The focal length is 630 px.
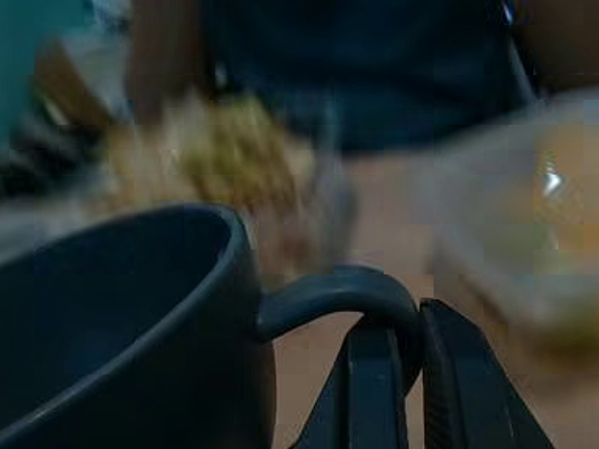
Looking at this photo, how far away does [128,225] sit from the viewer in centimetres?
15.1

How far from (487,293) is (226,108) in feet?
0.667

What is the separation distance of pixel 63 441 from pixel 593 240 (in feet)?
0.721

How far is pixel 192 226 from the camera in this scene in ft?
0.461

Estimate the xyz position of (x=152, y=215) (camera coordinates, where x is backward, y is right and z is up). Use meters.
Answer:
(-0.148, -0.034, 0.002)

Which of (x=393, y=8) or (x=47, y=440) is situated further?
(x=393, y=8)

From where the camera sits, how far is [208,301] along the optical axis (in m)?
0.091

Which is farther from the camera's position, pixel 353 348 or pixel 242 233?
pixel 242 233

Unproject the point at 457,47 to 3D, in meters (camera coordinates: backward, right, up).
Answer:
(-0.605, 0.155, 0.172)

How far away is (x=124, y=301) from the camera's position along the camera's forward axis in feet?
0.506

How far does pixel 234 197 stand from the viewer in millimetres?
346

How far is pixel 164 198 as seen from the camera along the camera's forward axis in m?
0.331

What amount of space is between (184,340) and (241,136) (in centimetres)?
28.9

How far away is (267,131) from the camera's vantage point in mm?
372

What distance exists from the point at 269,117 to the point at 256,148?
27 millimetres

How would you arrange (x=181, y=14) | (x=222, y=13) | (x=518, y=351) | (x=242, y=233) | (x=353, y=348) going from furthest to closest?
(x=222, y=13) > (x=181, y=14) > (x=518, y=351) > (x=242, y=233) > (x=353, y=348)

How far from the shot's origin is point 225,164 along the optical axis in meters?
0.355

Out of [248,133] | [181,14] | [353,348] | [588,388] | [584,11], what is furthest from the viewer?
[181,14]

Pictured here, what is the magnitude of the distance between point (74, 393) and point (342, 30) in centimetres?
57.9

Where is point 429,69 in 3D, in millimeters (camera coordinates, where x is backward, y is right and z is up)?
(-612, 129, 152)

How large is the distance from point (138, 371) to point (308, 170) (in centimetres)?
28.0

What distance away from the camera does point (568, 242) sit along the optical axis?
0.238 m

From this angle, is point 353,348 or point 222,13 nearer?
point 353,348
